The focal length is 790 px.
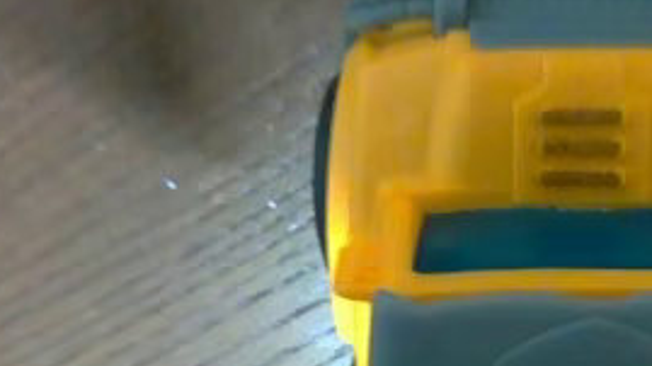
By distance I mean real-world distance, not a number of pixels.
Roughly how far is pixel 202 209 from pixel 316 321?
2.8cm

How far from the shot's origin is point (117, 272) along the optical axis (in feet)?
0.481

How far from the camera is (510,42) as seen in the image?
82 millimetres

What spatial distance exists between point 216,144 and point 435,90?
58 mm

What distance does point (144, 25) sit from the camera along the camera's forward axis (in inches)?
5.10

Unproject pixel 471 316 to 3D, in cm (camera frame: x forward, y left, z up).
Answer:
(6.9, -1.3, -1.2)

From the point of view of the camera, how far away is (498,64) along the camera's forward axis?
0.262 ft

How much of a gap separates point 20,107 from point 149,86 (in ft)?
0.074

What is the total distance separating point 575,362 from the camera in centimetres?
6.7

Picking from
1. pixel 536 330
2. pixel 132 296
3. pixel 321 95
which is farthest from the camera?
pixel 132 296

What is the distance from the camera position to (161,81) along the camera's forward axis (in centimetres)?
13.2

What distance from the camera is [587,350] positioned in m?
0.067

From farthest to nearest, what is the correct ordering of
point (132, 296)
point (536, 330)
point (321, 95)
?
1. point (132, 296)
2. point (321, 95)
3. point (536, 330)

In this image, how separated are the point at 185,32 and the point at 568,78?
0.069 metres

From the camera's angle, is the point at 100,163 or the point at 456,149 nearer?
the point at 456,149

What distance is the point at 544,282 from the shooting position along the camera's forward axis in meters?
0.070

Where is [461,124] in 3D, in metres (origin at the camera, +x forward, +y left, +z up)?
(0.080, -0.014, 0.006)

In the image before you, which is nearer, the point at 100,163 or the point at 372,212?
the point at 372,212

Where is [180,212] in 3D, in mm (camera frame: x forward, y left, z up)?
(140, 24, -5)

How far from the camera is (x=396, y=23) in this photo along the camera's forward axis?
0.094 m

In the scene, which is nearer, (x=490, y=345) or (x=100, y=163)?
(x=490, y=345)

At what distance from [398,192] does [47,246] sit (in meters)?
0.087
